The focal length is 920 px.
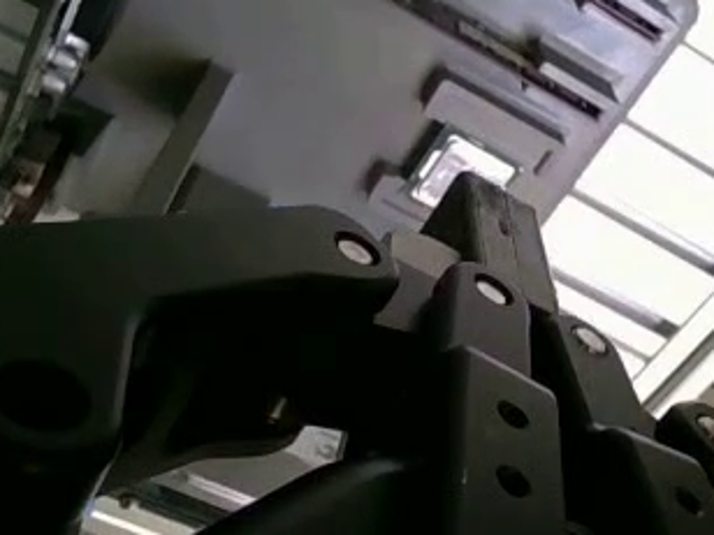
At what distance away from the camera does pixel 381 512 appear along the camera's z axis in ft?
0.265

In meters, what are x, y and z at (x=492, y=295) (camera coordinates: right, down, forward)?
(0.018, 0.004, 0.117)

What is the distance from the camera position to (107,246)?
0.092m

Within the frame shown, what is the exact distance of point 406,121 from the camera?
36.6cm

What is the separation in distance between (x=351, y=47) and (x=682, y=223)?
0.539 feet

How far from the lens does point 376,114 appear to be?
36.5cm

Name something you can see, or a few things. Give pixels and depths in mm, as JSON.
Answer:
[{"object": "fixture", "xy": [404, 8], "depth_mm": 340}]

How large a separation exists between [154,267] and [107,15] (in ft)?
0.682

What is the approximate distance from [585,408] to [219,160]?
295 mm

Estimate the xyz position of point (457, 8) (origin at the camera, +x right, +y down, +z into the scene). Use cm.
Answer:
(3.8, -9.7, 33.9)

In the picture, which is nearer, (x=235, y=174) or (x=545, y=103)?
(x=545, y=103)

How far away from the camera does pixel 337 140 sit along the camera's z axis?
1.223 feet

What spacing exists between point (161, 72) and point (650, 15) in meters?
0.188

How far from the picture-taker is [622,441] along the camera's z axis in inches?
3.77

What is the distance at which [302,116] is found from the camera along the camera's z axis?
36.8cm

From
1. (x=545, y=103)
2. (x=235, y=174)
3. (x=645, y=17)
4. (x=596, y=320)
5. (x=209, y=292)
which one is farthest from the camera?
(x=596, y=320)

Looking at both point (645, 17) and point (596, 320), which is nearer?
point (645, 17)

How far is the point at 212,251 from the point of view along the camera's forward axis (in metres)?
0.099
